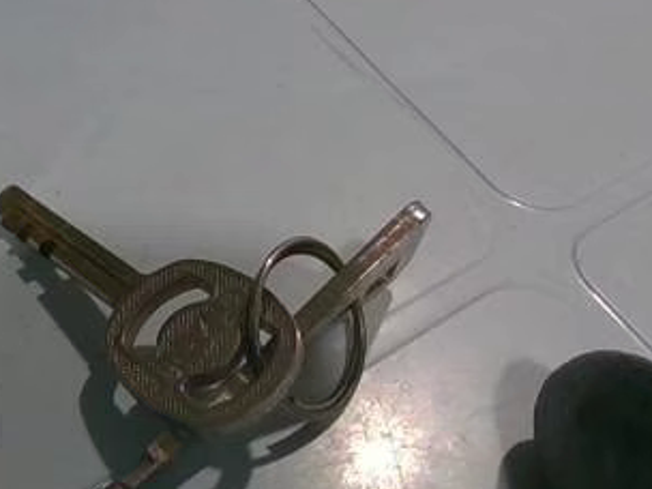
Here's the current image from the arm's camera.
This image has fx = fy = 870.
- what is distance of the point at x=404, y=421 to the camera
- roughly 116 millimeters
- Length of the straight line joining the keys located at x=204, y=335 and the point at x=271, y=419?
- roughly 17 millimeters
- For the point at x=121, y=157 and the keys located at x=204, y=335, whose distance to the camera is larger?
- the point at x=121, y=157
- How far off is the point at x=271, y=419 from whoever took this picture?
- roughly 111 millimeters
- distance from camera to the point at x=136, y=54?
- roughly 161 millimeters
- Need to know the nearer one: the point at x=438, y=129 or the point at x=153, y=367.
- the point at x=153, y=367
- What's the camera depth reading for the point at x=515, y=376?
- roughly 124 millimeters
